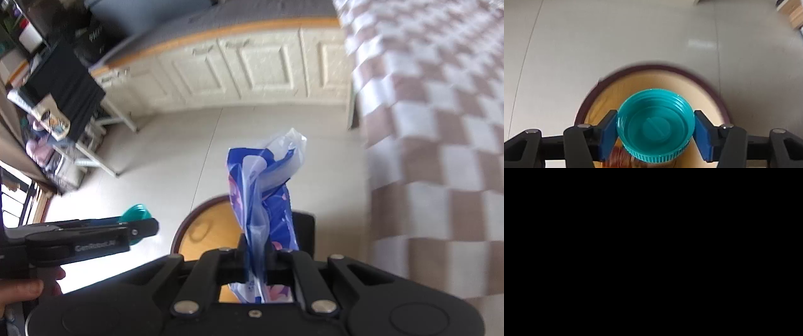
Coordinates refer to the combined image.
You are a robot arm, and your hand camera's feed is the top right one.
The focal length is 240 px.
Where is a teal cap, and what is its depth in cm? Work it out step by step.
Pixel: (655, 126)
Edges: (655, 88), (655, 165)
Apparent size = 165 − 88 = 77 px
Physical size ≈ 4.7 cm
Distance = focal length × physical size / apparent size = 240 × 4.7 / 77 = 14.6 cm
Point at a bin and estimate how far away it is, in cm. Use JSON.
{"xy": [712, 92], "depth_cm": 37.4}
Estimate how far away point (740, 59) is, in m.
1.021
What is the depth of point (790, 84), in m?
1.033
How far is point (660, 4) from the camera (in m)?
1.043
